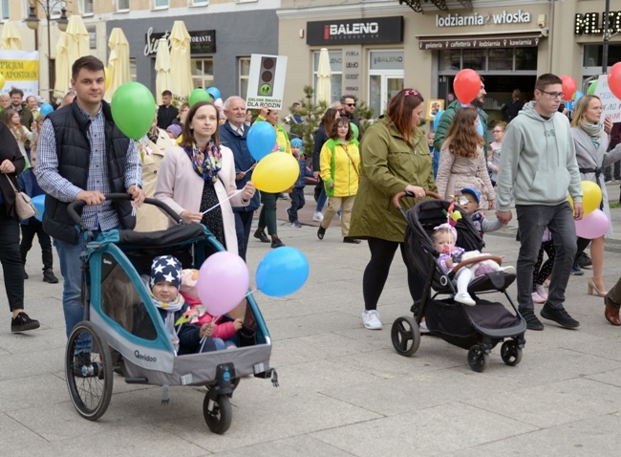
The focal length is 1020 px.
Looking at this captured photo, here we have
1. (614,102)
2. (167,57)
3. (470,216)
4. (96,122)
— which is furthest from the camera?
(167,57)

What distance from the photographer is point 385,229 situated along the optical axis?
25.6 feet

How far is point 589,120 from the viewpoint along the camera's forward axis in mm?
9664

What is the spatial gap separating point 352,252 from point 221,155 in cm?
553

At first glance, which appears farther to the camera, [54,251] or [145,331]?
[54,251]

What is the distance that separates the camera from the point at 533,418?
19.0ft

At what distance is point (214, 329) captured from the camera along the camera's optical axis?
18.3ft

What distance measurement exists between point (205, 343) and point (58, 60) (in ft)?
74.6

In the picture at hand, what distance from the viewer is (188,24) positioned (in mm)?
36312

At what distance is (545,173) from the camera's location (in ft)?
26.2

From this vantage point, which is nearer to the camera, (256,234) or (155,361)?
(155,361)

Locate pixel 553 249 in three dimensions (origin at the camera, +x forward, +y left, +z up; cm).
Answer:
(955, -228, -19)

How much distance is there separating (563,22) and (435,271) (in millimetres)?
18867

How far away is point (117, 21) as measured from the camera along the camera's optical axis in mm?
39438

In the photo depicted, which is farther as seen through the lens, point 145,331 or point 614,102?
point 614,102

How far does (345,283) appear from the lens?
10.3m

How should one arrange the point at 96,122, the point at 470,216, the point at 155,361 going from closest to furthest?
the point at 155,361, the point at 96,122, the point at 470,216

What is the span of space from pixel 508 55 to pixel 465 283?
2051 centimetres

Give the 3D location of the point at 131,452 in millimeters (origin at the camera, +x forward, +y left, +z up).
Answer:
(5219, 918, -1148)

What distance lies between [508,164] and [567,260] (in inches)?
37.1

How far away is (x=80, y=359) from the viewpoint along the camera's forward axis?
5.92 m

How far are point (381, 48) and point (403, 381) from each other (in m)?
24.2

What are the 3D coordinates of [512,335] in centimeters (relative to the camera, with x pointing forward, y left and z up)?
(681, -135, -71)
